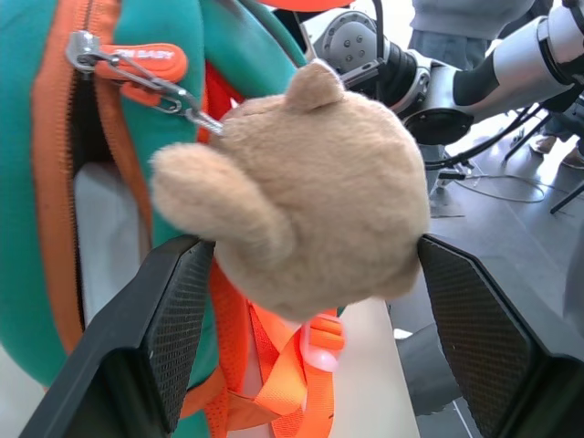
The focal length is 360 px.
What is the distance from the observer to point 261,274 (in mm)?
100

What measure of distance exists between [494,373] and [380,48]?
11.32 inches

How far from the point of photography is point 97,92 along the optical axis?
0.101 metres

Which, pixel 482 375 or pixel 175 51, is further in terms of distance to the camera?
pixel 175 51

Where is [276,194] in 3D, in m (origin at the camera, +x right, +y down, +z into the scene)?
(-0.004, -0.007, 0.099)

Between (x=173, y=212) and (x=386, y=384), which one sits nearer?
(x=173, y=212)

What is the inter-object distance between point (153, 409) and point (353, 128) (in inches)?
3.32

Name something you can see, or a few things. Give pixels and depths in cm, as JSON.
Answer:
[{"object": "white box", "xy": [109, 242], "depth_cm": 11.1}]

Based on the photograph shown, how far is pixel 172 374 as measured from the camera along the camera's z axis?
0.068 metres

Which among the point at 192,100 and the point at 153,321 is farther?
the point at 192,100

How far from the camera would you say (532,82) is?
296 mm

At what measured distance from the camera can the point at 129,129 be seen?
10.5 cm

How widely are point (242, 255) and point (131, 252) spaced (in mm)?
39

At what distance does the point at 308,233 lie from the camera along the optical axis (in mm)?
99

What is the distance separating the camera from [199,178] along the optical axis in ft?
0.291

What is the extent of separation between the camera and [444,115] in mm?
347

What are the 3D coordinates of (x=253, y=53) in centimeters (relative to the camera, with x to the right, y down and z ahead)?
(-1.4, -6.1, 13.0)

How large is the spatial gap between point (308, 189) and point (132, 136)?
0.177 ft
